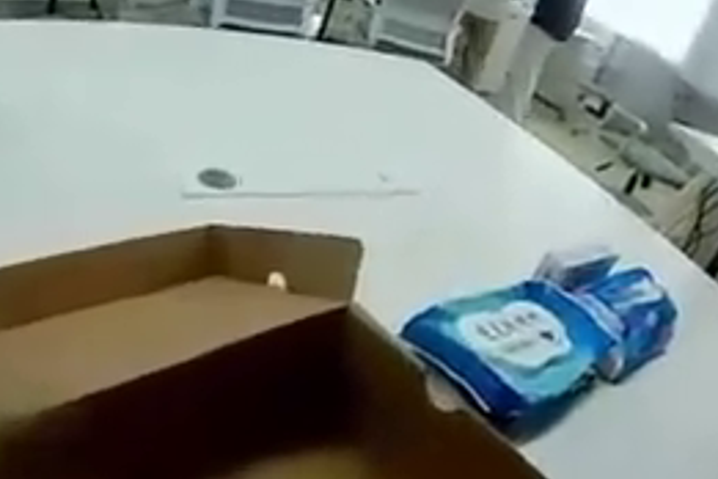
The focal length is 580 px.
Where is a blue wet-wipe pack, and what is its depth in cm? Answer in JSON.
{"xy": [518, 348], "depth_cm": 44.3}
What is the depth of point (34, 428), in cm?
19.7
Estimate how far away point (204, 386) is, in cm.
27.2
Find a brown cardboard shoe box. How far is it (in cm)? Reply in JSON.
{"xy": [202, 375], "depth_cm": 26.7}
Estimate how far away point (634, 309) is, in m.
0.54
